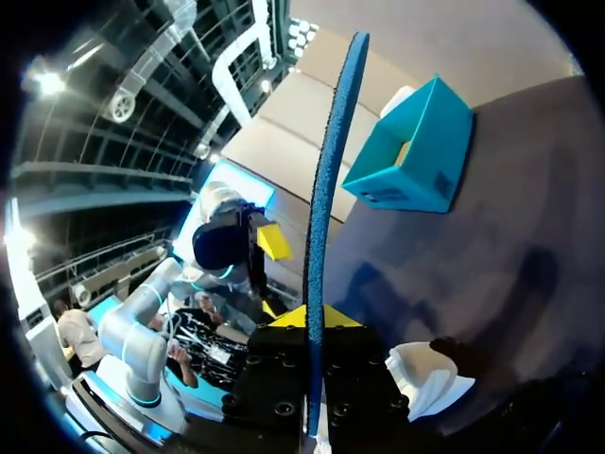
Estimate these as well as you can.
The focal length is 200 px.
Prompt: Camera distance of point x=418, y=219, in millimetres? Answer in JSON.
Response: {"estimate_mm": 414}

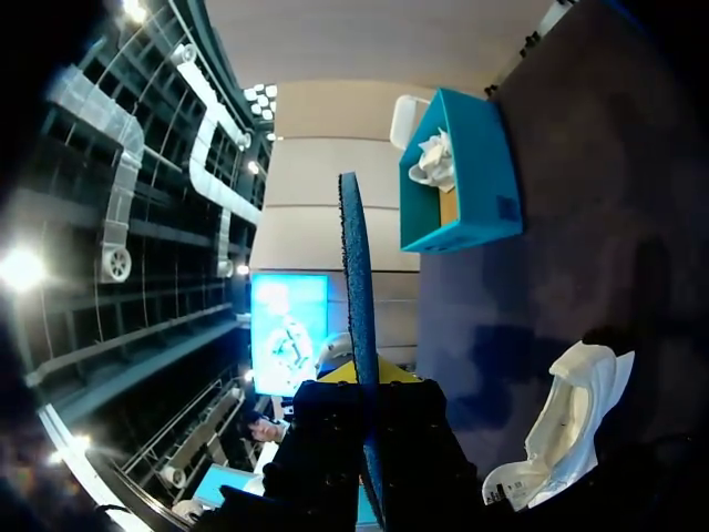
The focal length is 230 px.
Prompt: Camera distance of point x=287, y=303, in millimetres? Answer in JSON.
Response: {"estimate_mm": 1761}

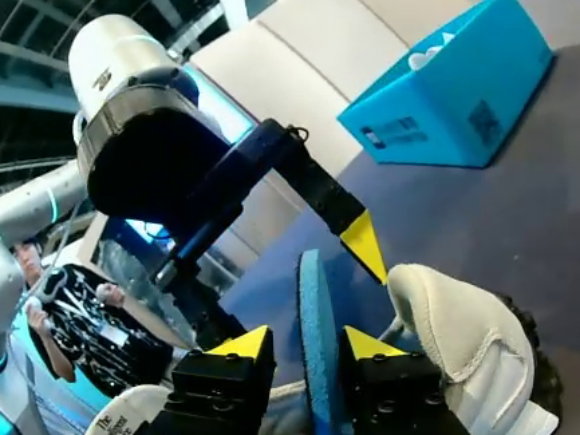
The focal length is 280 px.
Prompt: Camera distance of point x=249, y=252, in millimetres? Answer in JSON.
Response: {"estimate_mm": 2235}

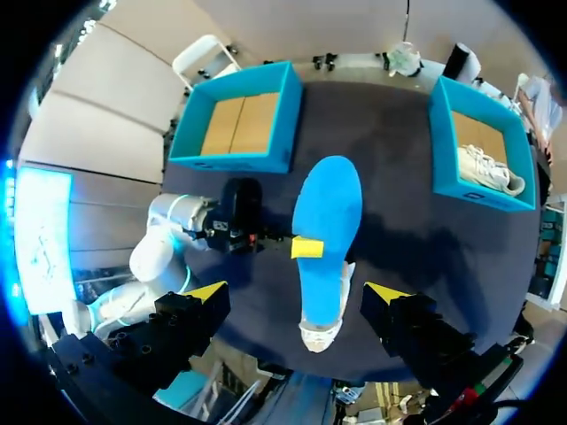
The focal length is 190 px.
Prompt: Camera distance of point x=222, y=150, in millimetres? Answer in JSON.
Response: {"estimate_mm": 577}

